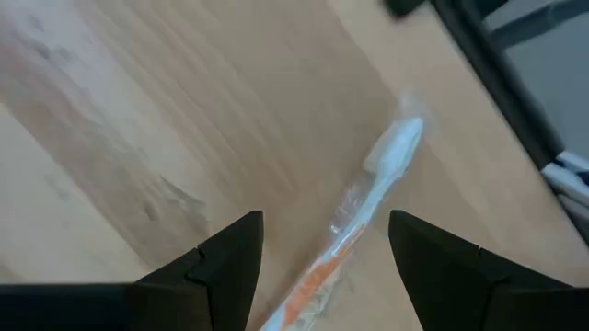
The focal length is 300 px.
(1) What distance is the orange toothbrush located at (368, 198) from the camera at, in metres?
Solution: around 0.139 metres
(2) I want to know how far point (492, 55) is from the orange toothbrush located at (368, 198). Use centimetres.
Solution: around 9.8 centimetres
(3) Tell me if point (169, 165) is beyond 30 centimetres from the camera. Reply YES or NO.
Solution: NO
